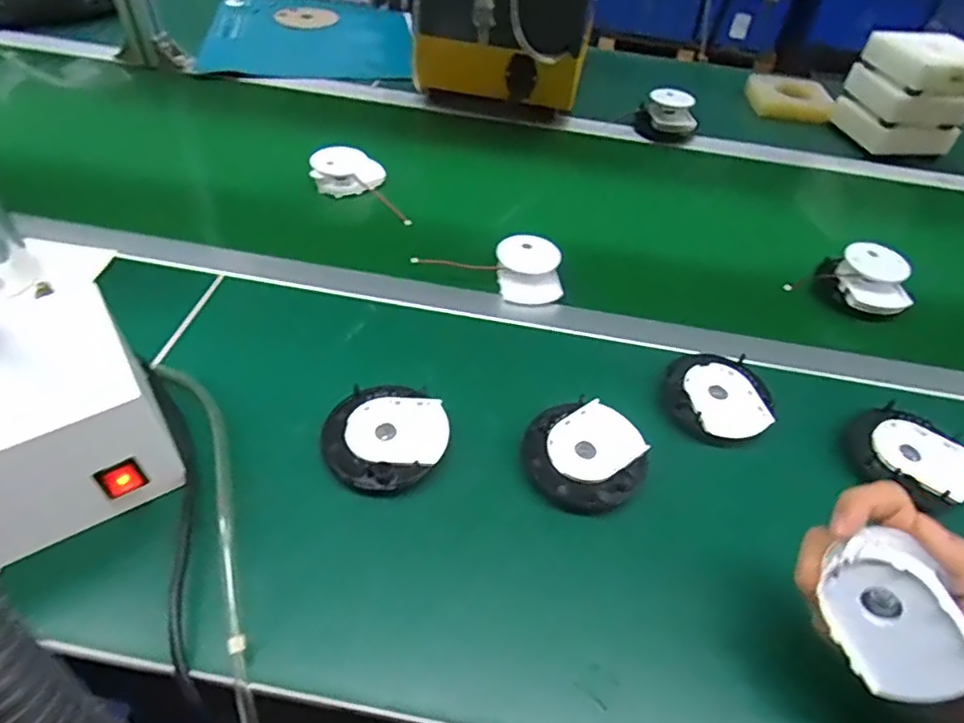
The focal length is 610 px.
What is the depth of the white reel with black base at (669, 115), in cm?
91.7
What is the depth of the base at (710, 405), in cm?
53.2
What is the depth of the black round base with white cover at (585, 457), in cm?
47.5
